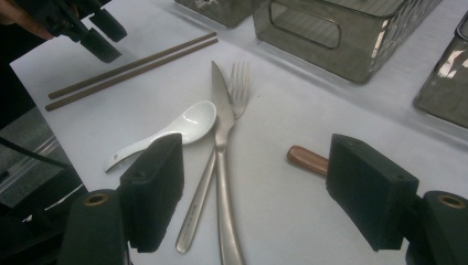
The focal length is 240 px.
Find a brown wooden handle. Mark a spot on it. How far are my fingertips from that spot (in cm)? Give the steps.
Where the fingertips would meet: pixel (252, 146), depth ≈ 11.2 cm
Brown wooden handle: pixel (306, 160), depth ≈ 20.7 cm
Ahead = object depth - fingertip depth = 20.7 - 11.2 = 9.5 cm
Right of the fingertips ≈ 5.4 cm
Down from the fingertips ≈ 1.7 cm
Total distance = √(ahead² + right² + down²) = √(9.5² + 5.4² + 1.7²) = 11.1 cm
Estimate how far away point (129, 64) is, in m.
0.337
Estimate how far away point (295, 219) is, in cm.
19.1
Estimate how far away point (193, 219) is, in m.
0.205
